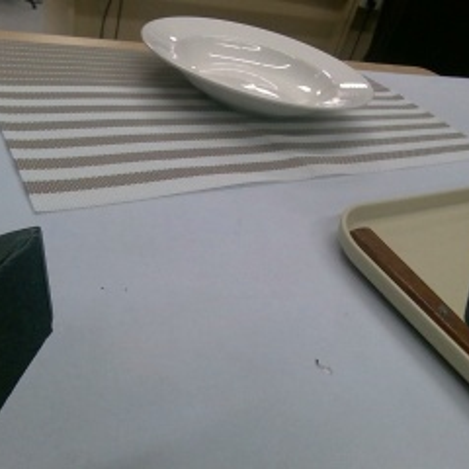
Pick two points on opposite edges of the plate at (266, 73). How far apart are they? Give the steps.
Physical size ≈ 19.2 cm
Opposite edges: (144, 37), (365, 103)
Apparent size = sqrt((365 - 144)^2 + (103 - 37)^2) = 231 px
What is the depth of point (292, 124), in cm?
36.8
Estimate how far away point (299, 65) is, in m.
0.44
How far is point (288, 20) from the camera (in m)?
1.64
